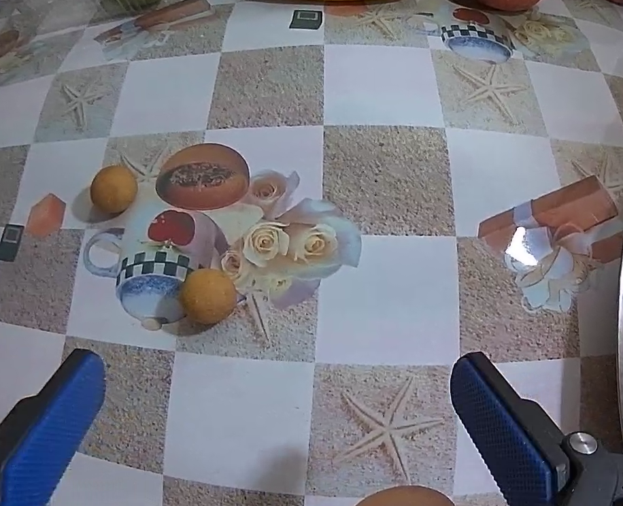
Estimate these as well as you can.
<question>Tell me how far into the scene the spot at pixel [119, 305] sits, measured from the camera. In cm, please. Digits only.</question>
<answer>19.7</answer>
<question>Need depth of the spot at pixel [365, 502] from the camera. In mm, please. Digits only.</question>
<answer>161</answer>
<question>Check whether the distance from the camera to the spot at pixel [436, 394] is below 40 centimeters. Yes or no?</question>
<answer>Yes.</answer>
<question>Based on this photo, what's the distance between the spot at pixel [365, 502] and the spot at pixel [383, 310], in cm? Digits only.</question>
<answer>8.9</answer>
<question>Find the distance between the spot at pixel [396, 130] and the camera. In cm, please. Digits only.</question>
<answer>21.4</answer>
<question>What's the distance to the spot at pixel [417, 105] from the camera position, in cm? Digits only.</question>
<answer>21.8</answer>
